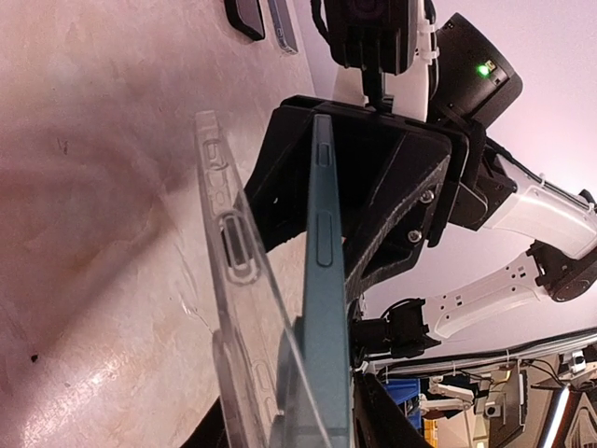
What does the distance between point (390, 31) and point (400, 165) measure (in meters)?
0.05

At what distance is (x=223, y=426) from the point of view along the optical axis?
6.5 cm

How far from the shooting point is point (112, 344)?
12.0cm

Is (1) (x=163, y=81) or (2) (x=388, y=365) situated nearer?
(1) (x=163, y=81)

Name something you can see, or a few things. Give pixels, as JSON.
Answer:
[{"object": "teal phone", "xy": [322, 280]}, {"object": "clear phone case", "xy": [229, 252]}]

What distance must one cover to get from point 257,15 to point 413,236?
318 mm

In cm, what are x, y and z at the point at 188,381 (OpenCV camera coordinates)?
(-6.1, 8.6, 16.2)

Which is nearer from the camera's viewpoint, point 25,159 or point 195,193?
point 25,159

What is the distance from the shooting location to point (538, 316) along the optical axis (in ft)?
2.13

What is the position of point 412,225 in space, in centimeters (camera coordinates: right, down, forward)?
(5.0, 0.0, 14.0)

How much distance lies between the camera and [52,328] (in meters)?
0.09

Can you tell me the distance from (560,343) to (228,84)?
0.93 meters

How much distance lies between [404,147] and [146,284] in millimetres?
132

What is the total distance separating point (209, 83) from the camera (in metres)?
0.23

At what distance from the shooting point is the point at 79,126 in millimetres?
117

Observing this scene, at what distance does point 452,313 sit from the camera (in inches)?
18.29

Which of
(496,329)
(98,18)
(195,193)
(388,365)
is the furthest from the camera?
(388,365)

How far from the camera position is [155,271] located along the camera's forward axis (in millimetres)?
155
